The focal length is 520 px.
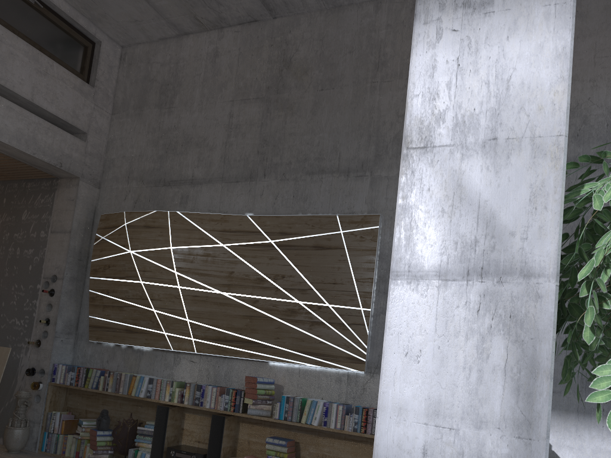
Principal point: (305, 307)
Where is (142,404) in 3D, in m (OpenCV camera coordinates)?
(-1.81, 1.08, 5.84)

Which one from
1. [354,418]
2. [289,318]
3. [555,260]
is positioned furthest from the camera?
[289,318]

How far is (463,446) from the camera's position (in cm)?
126

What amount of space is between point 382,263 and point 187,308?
2.13 metres

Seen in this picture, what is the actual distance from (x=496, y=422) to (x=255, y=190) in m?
4.77

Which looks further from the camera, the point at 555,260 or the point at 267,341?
the point at 267,341

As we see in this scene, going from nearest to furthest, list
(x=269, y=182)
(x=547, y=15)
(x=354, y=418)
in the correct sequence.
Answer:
1. (x=547, y=15)
2. (x=354, y=418)
3. (x=269, y=182)

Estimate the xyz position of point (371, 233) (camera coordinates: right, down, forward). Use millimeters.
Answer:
(633, -714, 5023)

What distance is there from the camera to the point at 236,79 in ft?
19.5

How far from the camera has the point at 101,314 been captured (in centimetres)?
608

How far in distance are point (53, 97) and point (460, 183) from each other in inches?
234

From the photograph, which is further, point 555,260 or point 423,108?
point 423,108

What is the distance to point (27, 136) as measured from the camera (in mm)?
5627

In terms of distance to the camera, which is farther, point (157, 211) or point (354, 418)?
point (157, 211)

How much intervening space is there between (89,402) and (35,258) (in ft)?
6.21

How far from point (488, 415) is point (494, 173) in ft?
1.97

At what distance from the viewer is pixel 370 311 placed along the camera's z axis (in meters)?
4.92

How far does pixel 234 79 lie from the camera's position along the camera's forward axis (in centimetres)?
597

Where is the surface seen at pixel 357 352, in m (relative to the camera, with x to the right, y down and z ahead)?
(0.49, 0.42, 4.92)

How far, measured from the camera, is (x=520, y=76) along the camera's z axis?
1326mm

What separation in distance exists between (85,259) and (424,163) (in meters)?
5.88

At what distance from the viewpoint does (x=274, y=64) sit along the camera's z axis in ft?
19.0

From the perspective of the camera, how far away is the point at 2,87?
5.39 meters
